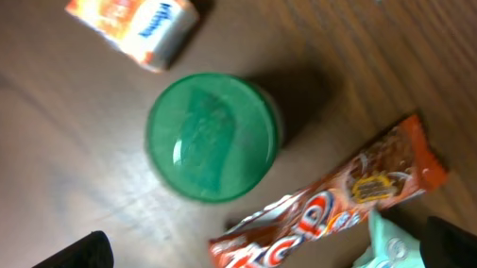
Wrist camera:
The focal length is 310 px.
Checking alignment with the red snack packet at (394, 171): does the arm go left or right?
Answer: Right
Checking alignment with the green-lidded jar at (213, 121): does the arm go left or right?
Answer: Left
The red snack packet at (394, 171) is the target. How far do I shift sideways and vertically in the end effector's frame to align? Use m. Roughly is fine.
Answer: Right 0.09 m, then down 0.03 m
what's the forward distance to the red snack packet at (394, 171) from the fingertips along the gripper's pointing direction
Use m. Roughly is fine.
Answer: 0.11 m
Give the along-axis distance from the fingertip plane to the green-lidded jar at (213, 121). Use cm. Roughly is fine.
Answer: 6 cm
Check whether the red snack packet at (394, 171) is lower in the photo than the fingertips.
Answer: No
